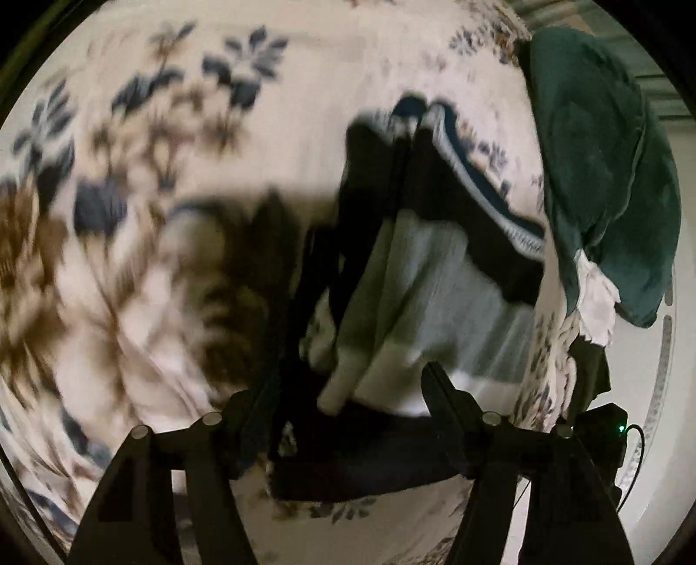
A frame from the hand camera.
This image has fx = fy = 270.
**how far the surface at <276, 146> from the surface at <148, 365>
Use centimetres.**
About 15.8 centimetres, straight-line.

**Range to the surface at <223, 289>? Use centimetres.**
About 14.3 centimetres.

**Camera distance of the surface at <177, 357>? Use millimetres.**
I'd estimate 130 millimetres.

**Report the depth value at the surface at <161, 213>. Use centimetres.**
11.9 centimetres from the camera.

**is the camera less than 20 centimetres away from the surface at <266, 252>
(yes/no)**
Yes.

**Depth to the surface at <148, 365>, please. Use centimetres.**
I'd say 11.9 centimetres.

